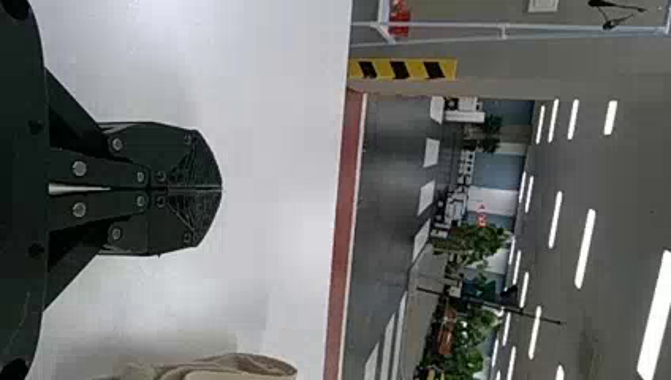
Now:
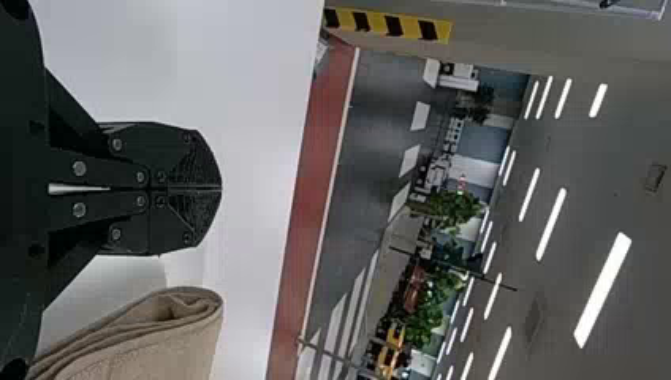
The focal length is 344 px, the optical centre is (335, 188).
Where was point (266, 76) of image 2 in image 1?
[302, 132]
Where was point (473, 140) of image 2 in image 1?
[487, 169]
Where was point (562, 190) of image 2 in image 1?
[591, 212]
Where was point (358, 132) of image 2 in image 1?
[373, 174]
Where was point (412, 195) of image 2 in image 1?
[433, 232]
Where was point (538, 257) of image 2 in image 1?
[578, 285]
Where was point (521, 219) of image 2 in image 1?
[551, 246]
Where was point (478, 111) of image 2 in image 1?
[488, 141]
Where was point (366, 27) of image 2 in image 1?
[373, 74]
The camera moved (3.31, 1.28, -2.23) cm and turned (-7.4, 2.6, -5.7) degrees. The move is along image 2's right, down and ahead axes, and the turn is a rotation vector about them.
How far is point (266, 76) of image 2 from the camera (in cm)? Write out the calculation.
Same point in image 1: (302, 132)
Lens distortion: small
With the camera's turn undone = (302, 132) rotated by (7.4, -2.6, 5.7) degrees = (293, 81)
Disparity in x = 293 - 266 = 27 px
Pixels from centre = 293 - 335 = -42 px
Depth = (focal length · move right - pixels from centre · move ahead) / disparity = (344 · 3.31 - (-42) · (-2.23)) / 27 = (1138.64 - 93.66) / 27 = 1044.98 / 27 = 38.7 cm
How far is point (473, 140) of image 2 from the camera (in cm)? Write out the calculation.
Same point in image 1: (487, 169)
Lens distortion: small
With the camera's turn undone = (487, 169) rotated by (7.4, -2.6, 5.7) degrees = (474, 139)
Disparity in x = 474 - 473 = 1 px, too small to triangulate
Depth ≈ 1334.8 cm
